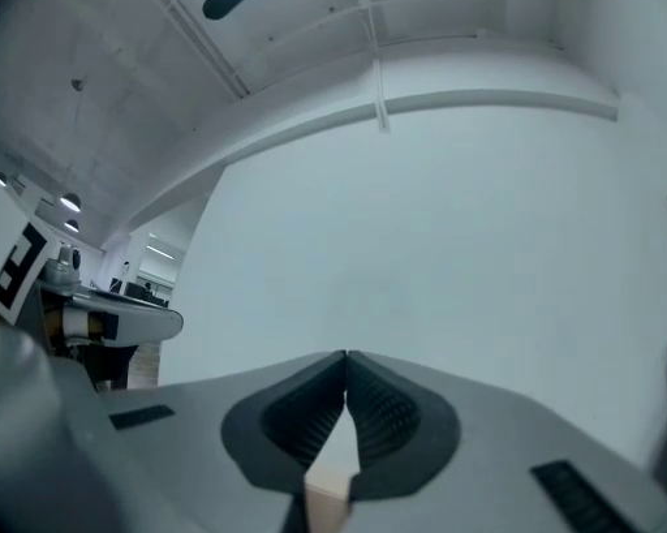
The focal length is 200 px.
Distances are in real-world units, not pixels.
d(pixel (184, 241), pixel (459, 246)) - 4748 millimetres.
depth at pixel (442, 141) - 544 millimetres.
pixel (442, 314) distance from viewpoint - 393 millimetres.
measured depth of pixel (417, 194) - 515 millimetres.
depth of pixel (459, 246) - 423 millimetres.
estimated depth of pixel (215, 226) - 884 millimetres.
sensor-to-pixel (184, 241) distance - 3645 millimetres.
camera-to-pixel (242, 128) distance - 1193 millimetres.
